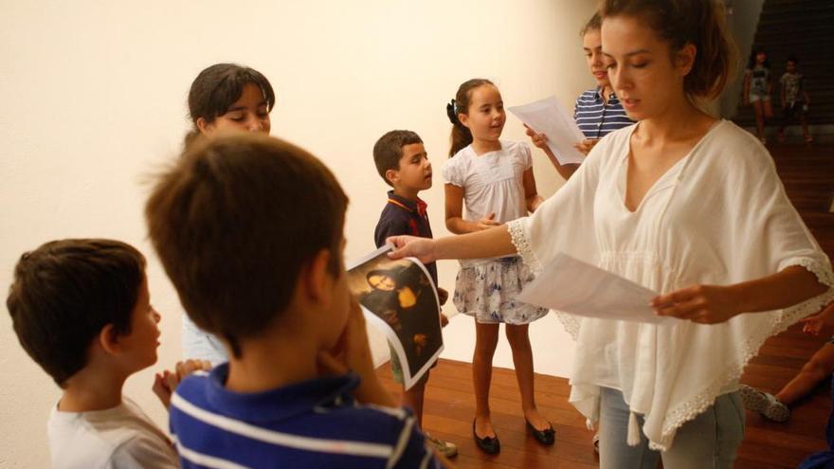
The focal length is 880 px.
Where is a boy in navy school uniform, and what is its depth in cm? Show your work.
Location: (407, 221)
Endpoints: (399, 130), (442, 454)
Size in the image = sqrt((442 - 399)**2 + (454 - 130)**2) = 327 px
True size ~ 108.1 cm
Depth = focal length * true size / size in the image = 880 * 108.1 / 327 = 290.9 cm
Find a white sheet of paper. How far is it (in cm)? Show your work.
Location: (590, 293)
Endpoints: (534, 279), (672, 319)
Size in the image = sqrt((672 - 534)**2 + (319 - 279)**2) = 144 px
True size ~ 27.3 cm
Depth = focal length * true size / size in the image = 880 * 27.3 / 144 = 166.8 cm
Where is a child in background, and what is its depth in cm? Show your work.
Location: (491, 278)
Endpoints: (477, 79), (499, 448)
Size in the image = sqrt((499 - 477)**2 + (448 - 79)**2) = 370 px
True size ~ 130.1 cm
Depth = focal length * true size / size in the image = 880 * 130.1 / 370 = 309.4 cm
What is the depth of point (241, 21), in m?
3.152
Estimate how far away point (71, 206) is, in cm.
260.8
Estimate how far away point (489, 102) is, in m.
3.065
